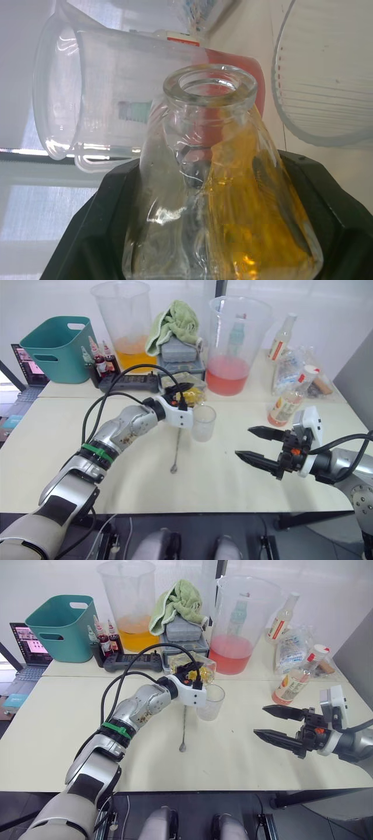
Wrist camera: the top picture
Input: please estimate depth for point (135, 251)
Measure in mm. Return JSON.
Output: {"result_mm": 65}
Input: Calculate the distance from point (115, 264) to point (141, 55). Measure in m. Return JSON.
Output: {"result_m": 0.255}
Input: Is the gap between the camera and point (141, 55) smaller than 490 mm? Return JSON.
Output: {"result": true}
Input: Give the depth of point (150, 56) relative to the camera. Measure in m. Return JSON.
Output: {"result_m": 0.278}
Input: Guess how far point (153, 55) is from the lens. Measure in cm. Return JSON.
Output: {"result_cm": 28.0}
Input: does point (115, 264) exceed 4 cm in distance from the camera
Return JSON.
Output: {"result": true}
